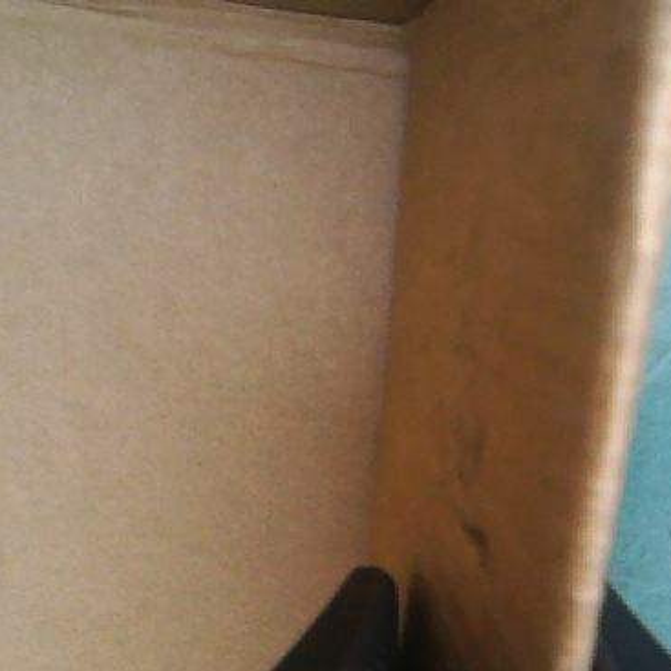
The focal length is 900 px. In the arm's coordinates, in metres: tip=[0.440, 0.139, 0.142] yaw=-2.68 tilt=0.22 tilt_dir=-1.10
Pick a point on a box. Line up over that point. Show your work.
Box: at (116, 368)
Where the gripper would land: (469, 521)
Gap right in the picture ≈ -0.067 m
Gap up in the picture ≈ 0.029 m
Picture right, in the arm's axes = (cos(yaw), sin(yaw)) = (cos(-2.68), sin(-2.68)) = (-0.895, -0.445)
Picture up, in the arm's axes = (-sin(yaw), cos(yaw)) = (0.445, -0.895)
Move = gap right * picture right + gap up * picture up = -0.067 * (-0.895, -0.445) + 0.029 * (0.445, -0.895) = (0.073, 0.004) m
Target = tip + move = (0.440, 0.139) + (0.073, 0.004) = (0.513, 0.143) m
Distance to move = sqrt(0.073^2 + 0.004^2) = 0.073 m
Already lined up (within 0.02 m)? 0.073 >= 0.02, so no
